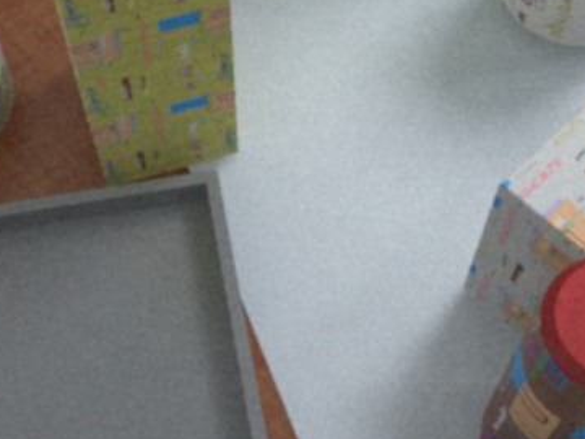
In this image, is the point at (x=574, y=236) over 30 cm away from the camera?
Yes
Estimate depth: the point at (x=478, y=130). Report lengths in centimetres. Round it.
57
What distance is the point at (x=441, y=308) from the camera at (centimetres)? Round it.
53
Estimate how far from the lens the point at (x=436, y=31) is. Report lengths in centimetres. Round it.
60
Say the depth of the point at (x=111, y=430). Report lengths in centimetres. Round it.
49
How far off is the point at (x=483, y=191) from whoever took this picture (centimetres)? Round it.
56
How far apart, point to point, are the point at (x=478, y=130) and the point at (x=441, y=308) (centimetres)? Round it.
10
